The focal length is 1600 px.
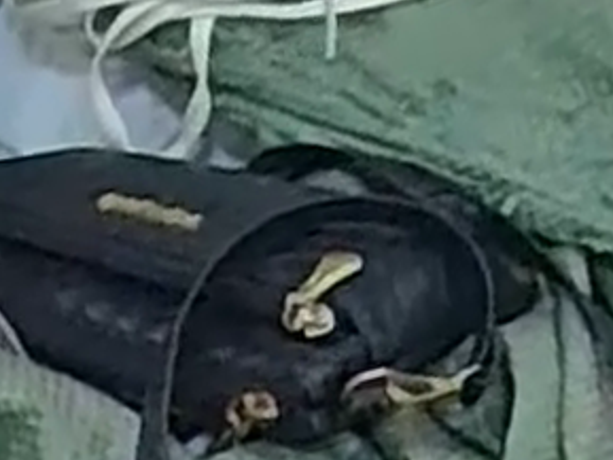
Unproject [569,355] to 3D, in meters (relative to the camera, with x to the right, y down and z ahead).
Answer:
(0.075, 0.036, 0.467)

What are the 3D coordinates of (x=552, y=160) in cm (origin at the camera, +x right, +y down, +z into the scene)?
(8.2, -2.3, 54.0)

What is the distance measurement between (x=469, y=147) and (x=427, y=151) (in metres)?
0.01

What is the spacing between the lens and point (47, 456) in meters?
0.44

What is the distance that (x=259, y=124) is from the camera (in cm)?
58.0

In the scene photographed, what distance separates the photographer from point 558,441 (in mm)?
447

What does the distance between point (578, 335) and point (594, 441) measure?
0.124ft

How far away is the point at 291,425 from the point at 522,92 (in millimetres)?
186

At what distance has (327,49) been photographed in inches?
24.06

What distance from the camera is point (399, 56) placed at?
1.976 feet

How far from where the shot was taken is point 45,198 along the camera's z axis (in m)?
0.54

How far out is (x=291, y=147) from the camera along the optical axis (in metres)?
0.56

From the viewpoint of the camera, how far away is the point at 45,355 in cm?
48.6

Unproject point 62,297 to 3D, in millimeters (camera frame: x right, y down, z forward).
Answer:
(-76, 21, 499)

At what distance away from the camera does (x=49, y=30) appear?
24.98 inches
